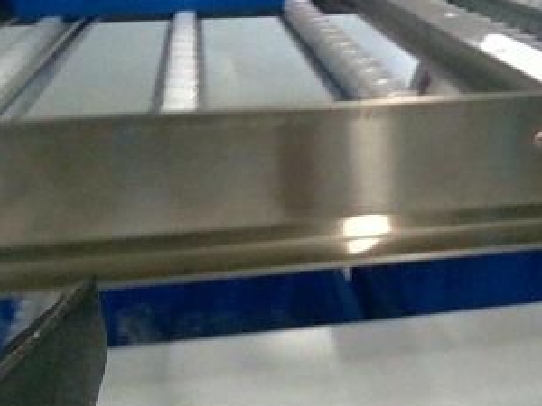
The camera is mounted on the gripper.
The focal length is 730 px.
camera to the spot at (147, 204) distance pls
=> around 37.9 cm
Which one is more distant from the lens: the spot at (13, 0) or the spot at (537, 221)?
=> the spot at (13, 0)
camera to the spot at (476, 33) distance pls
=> around 59.2 cm
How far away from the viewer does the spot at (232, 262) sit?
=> around 40.1 cm
